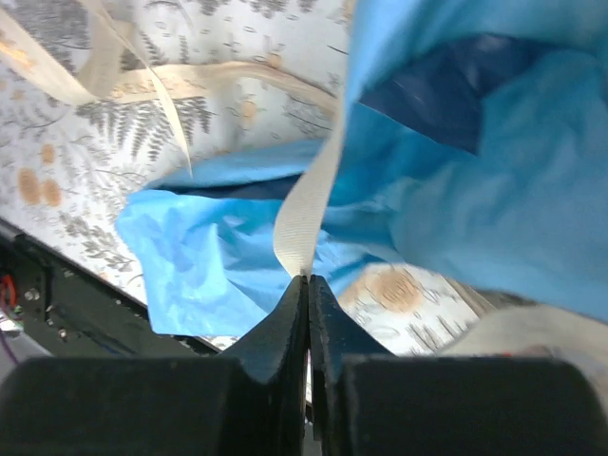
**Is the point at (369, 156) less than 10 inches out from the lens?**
Yes.

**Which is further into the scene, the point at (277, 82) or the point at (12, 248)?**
The point at (12, 248) sits farther back.

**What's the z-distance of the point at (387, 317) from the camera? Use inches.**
It's roughly 10.4 inches from the lens.

